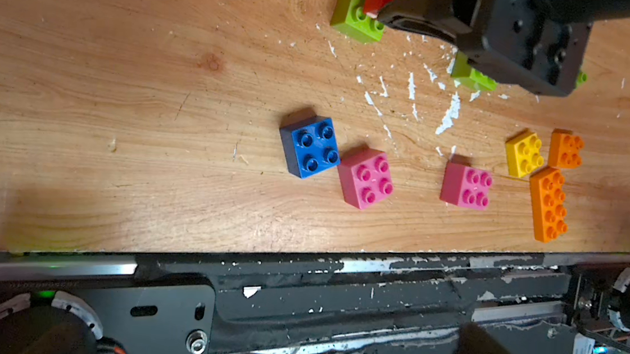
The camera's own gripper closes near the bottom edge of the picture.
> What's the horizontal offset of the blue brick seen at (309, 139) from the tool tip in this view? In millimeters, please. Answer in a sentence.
That's 30 mm right.
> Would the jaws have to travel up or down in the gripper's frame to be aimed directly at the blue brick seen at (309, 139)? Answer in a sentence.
You'd move down.
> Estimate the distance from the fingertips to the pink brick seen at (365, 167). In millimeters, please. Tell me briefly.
Roughly 187 mm.
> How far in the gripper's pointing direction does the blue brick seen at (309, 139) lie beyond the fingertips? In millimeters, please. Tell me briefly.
158 mm forward.
